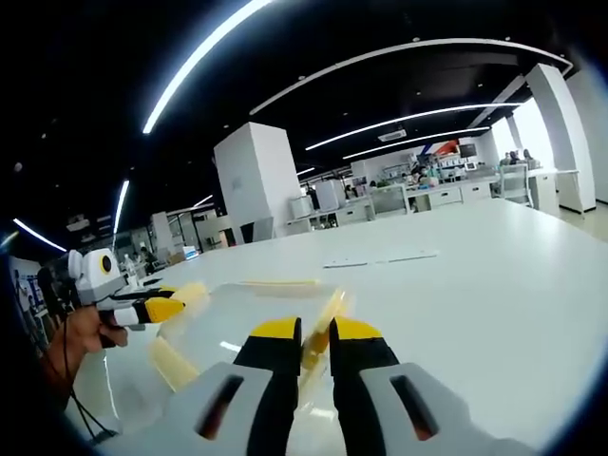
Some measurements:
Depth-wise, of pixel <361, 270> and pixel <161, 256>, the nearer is pixel <361, 270>.
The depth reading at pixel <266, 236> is 1.83 meters.
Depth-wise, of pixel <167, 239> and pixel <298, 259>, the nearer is pixel <298, 259>.
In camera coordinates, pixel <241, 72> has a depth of 1.83 meters.
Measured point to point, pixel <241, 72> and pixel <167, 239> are 6.75 meters apart.
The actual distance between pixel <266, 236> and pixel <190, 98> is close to 2.26 meters.
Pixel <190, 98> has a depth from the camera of 1.87 meters.
